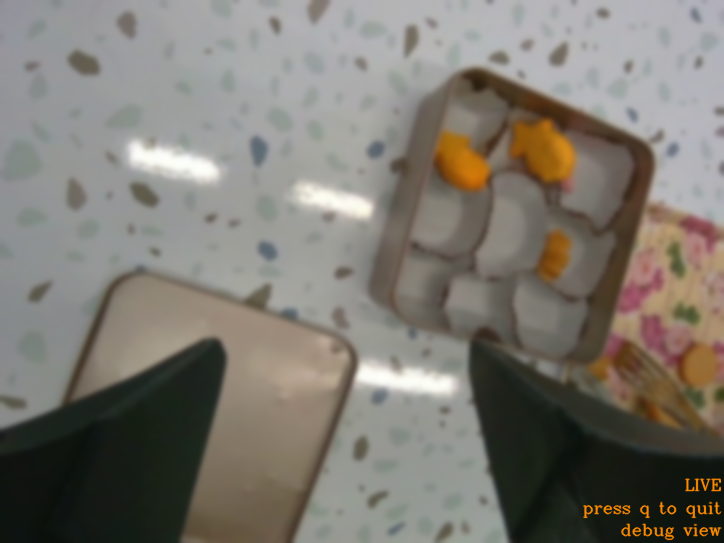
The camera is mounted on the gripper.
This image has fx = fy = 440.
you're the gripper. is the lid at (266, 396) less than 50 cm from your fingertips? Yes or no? Yes
